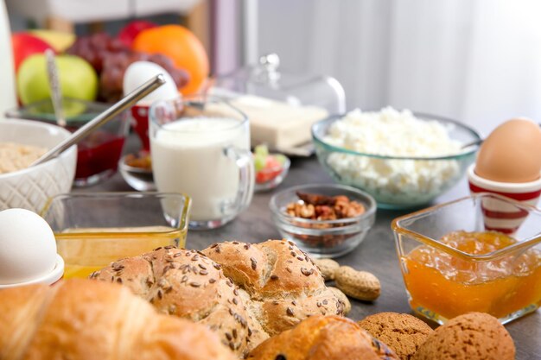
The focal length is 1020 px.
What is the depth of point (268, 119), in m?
1.039
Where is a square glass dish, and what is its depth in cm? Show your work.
Pixel: (113, 225)
Edge pixels: (54, 236), (187, 215)
Size in the image = sqrt((187 - 54)**2 + (236 - 215)**2) = 135 px
Actual size ~ 10.5 cm
Distance from the camera = focal length * actual size / size in the image = 1020 * 10.5 / 135 = 79.3 cm
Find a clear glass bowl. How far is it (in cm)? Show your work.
Pixel: (402, 167)
Edge pixels: (321, 163), (466, 168)
Size in the image = sqrt((466 - 321)**2 + (168 - 163)**2) = 145 px
Actual size ~ 12.6 cm
Distance from the camera = focal length * actual size / size in the image = 1020 * 12.6 / 145 = 88.6 cm
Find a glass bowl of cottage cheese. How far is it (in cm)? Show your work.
Pixel: (395, 154)
Edge pixels: (315, 147), (473, 161)
Size in the image = sqrt((473 - 315)**2 + (161 - 147)**2) = 159 px
Actual size ~ 14.0 cm
Distance from the camera = focal length * actual size / size in the image = 1020 * 14.0 / 159 = 89.8 cm
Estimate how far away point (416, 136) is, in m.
0.922
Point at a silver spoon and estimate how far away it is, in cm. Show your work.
Pixel: (103, 117)
Edge pixels: (30, 166), (163, 78)
Size in the image = sqrt((163 - 30)**2 + (166 - 78)**2) = 159 px
Actual size ~ 12.4 cm
Distance from the camera = focal length * actual size / size in the image = 1020 * 12.4 / 159 = 79.5 cm
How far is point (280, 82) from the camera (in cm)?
116.1
